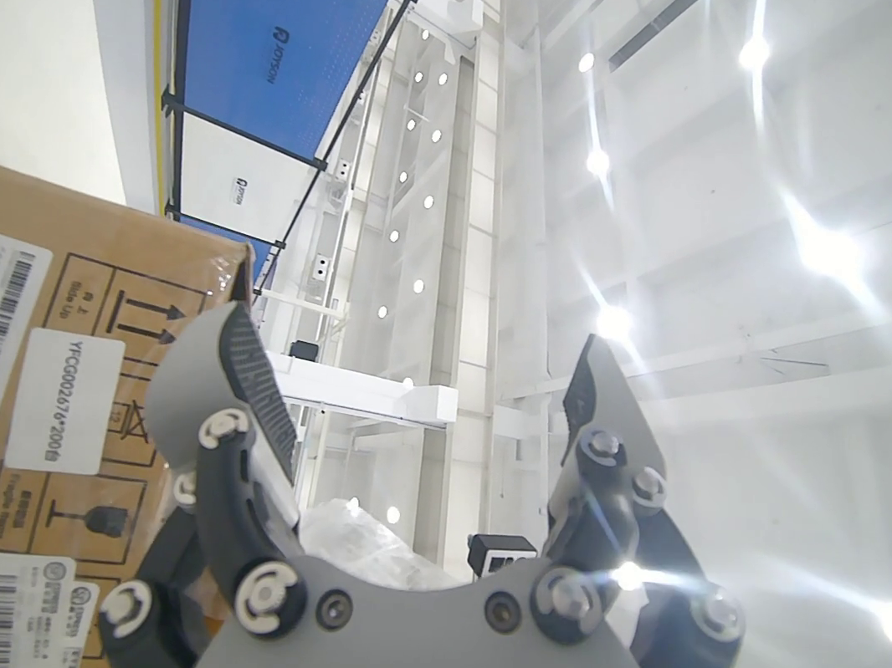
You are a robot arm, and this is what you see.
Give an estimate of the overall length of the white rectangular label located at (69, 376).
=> Roughly 0.042 m.
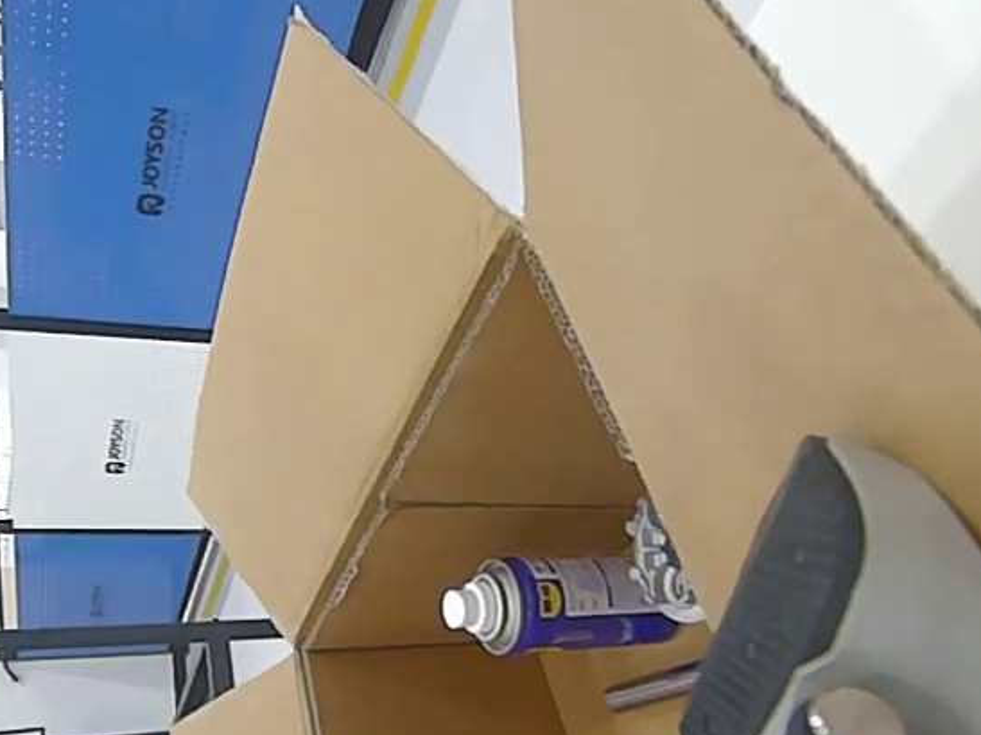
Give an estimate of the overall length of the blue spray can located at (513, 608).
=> Roughly 0.092 m.
